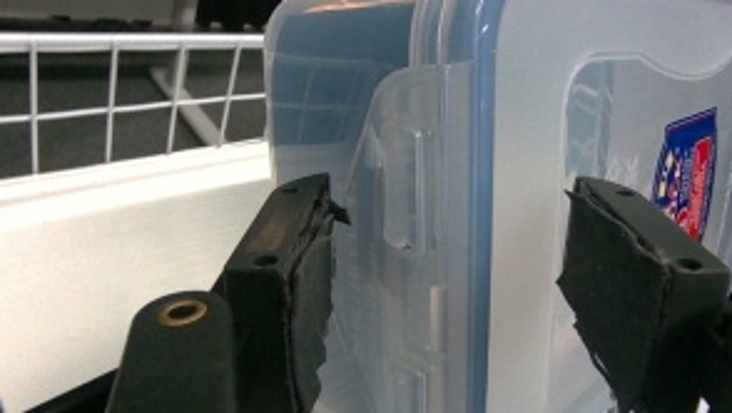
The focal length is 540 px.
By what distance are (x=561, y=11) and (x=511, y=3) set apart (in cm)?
1.6

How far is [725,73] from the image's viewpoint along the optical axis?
195 mm

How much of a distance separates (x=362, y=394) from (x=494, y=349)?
0.152ft

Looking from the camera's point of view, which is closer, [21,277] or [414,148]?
[414,148]

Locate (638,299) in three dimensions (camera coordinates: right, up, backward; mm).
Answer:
(38, -13, -74)

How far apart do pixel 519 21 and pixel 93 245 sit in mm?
165

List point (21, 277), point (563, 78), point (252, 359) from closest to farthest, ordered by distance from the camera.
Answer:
point (252, 359), point (563, 78), point (21, 277)

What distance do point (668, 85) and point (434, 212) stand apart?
11.8 centimetres

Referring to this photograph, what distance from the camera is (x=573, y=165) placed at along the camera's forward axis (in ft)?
0.396

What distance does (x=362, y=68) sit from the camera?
10.8cm

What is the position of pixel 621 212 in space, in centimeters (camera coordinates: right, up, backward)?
(4.1, -0.1, -8.3)

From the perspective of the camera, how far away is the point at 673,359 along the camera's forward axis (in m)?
0.072

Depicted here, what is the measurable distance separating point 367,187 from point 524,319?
0.043 meters

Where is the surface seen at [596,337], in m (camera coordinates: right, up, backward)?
(0.038, -0.022, -0.087)

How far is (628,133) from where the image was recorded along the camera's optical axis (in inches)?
5.96

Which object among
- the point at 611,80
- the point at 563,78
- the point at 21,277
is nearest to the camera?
the point at 563,78

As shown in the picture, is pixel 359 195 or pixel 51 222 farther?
pixel 51 222

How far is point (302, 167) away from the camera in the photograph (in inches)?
5.55

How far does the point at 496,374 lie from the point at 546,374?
0.031 m

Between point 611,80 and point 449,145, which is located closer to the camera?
point 449,145

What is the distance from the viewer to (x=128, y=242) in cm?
20.0

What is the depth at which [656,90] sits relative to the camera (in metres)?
0.159

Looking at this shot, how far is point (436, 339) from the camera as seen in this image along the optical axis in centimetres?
9.9
